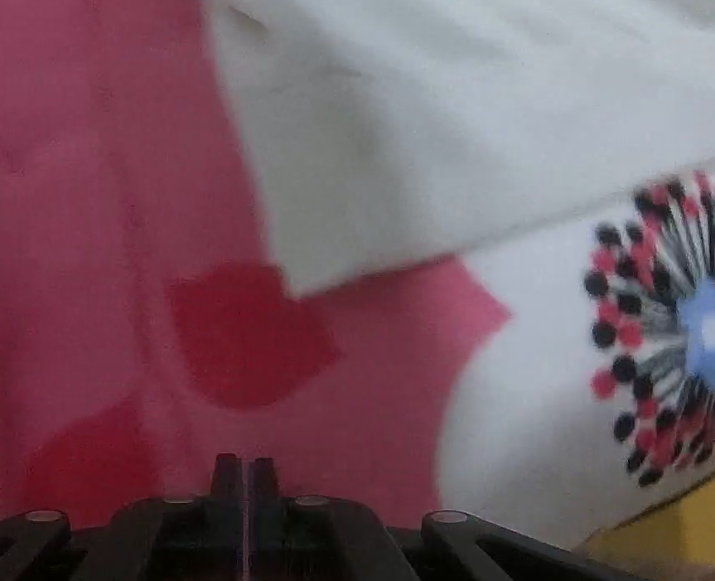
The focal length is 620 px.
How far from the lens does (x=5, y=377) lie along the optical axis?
161 mm

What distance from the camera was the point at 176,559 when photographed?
0.086 meters

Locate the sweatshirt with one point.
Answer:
(450, 28)

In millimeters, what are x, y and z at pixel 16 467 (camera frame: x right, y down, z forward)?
(-97, 51, 154)

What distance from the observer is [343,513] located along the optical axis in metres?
0.095

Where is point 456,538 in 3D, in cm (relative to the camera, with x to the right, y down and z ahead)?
(1.6, 3.6, 8.6)

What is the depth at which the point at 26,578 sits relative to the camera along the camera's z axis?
0.065 metres

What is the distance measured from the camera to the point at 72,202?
0.597 feet

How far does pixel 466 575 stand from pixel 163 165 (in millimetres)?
159

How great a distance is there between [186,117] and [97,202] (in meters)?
0.042

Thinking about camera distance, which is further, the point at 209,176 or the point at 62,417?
the point at 209,176

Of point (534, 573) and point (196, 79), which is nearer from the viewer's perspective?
point (534, 573)

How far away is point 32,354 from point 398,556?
0.444 feet

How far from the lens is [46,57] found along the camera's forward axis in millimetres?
200

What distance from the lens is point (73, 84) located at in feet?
0.643

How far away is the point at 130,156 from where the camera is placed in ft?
0.623

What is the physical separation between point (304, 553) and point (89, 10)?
21.3cm
